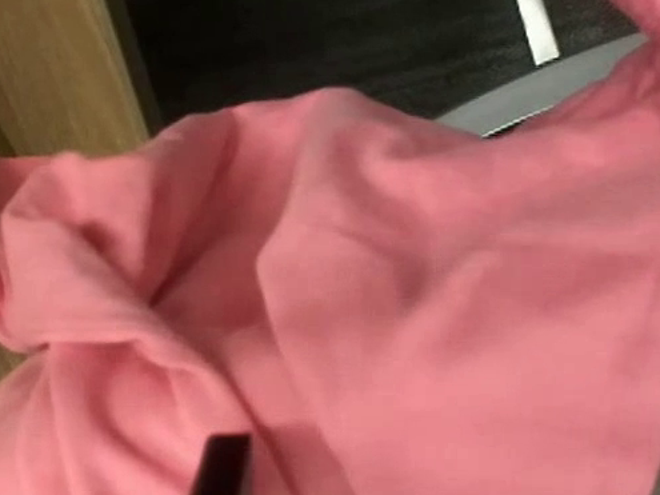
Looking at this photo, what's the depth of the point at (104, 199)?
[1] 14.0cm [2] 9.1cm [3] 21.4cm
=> 3
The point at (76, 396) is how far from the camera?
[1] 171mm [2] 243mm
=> 1
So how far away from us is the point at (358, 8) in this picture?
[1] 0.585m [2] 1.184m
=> 2
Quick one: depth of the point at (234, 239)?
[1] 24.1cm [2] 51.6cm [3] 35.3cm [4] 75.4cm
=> 1
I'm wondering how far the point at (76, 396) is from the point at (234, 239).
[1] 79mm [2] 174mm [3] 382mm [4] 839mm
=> 1
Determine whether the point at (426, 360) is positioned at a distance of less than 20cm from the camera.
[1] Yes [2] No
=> 1
